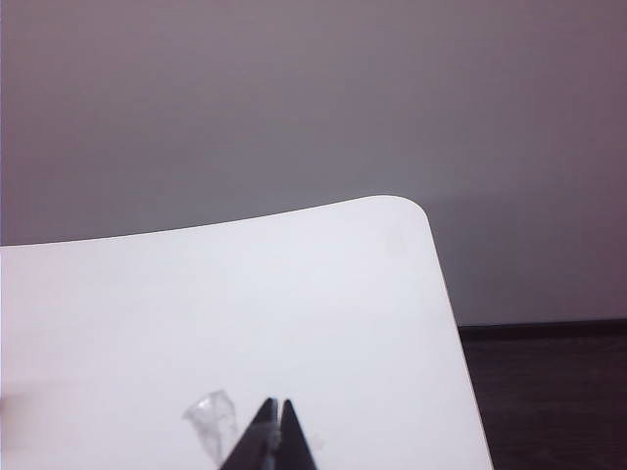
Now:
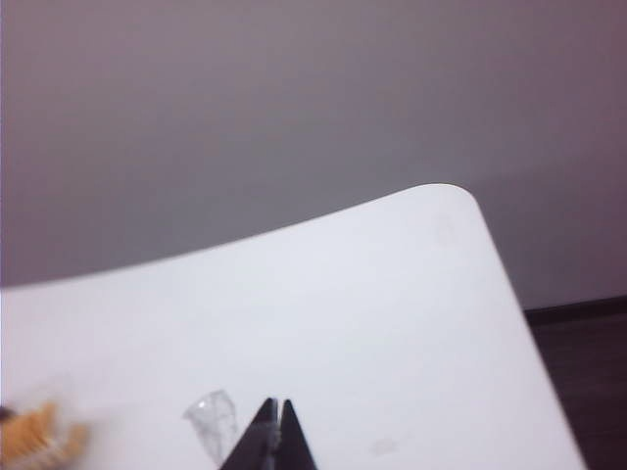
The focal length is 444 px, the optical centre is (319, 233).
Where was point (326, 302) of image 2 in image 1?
[273, 297]
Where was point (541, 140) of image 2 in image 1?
[491, 168]
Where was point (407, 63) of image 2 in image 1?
[377, 75]
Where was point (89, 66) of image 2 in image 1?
[52, 24]
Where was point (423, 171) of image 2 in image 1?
[380, 182]
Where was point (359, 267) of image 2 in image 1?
[309, 267]
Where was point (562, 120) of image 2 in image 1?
[513, 152]
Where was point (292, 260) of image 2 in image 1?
[243, 253]
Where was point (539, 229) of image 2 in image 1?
[479, 251]
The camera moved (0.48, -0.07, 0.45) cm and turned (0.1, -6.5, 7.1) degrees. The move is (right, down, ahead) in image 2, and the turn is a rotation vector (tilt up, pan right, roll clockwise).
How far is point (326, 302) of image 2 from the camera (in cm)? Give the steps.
In image 1: (273, 297)
Lens distortion: small
Without the rotation = (273, 297) rotated by (-0.1, 6.5, -7.1) degrees = (332, 300)
Parallax in x = 332 - 326 = 6 px, too small to triangulate
Depth ~ 39.9 cm
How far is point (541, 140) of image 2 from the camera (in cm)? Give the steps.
In image 1: (491, 168)
Lens distortion: small
Without the rotation = (491, 168) rotated by (-0.1, 6.5, -7.1) degrees = (542, 140)
Parallax in x = 542 - 541 = 1 px, too small to triangulate
Depth ~ 77.7 cm
